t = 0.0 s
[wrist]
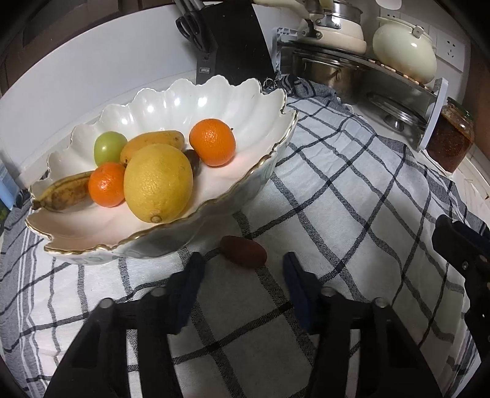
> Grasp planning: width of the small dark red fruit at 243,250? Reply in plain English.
I'd put it at 0.019 m.
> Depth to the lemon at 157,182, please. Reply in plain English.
Maybe 0.110 m.
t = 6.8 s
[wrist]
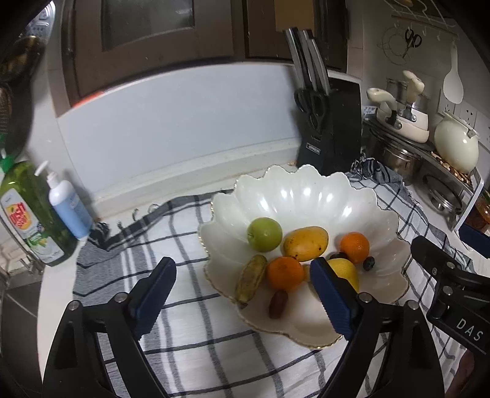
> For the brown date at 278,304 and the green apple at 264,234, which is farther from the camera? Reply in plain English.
The farther one is the green apple.
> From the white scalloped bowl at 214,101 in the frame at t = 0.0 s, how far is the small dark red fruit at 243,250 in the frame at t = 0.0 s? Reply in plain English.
About 0.215 m, straight-line.
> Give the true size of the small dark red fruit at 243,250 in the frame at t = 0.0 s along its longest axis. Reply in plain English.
I'd guess 0.034 m.
